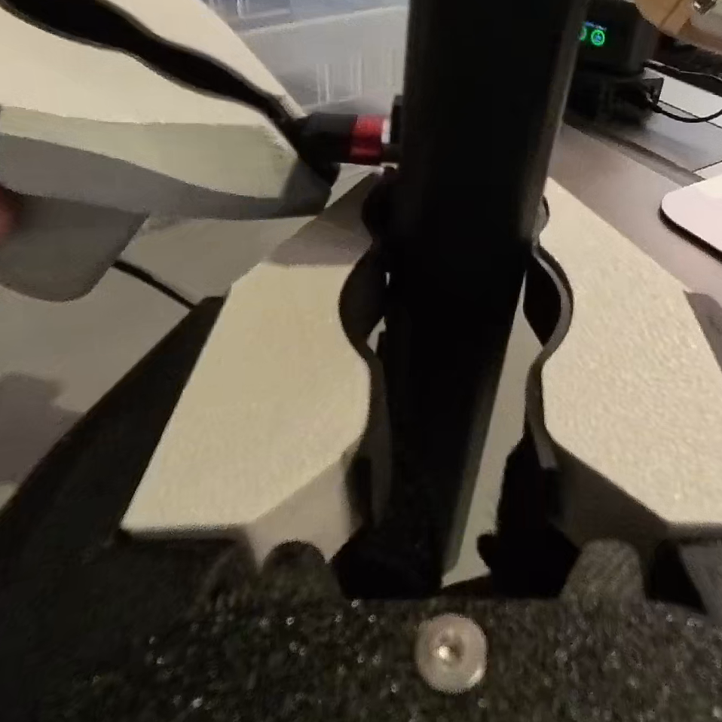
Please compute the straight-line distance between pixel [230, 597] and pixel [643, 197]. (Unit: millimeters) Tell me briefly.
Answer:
Roughly 379 millimeters.
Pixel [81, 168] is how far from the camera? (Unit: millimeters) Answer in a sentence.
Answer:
Pixel [81, 168] sits about 103 millimeters away.
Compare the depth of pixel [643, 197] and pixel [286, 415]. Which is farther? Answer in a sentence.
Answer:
Pixel [643, 197] is the more distant one.
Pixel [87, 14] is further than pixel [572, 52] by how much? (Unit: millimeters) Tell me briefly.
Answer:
by 44 millimeters
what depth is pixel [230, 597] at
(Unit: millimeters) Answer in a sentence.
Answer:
The camera is 71 millimeters from pixel [230, 597].
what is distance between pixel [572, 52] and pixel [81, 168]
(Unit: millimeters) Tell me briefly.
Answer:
Straight line: 79 millimeters.
